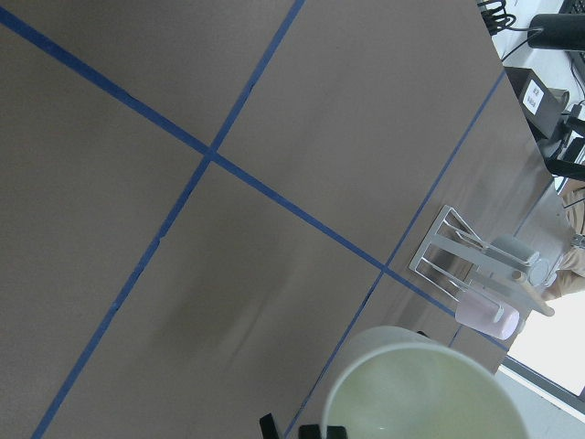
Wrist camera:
> From the camera, how far is the point at (255, 243)? In mm, please. Roughly is fine.
523
> Do you think the point at (24, 184) or the point at (535, 245) is closer to the camera?
point at (24, 184)
> the depth at the point at (398, 243)? In mm, please. Roughly is fine.
715
> How far away does the point at (355, 102) sit from the point where this was shot? In mm, please. Roughly is fine.
543
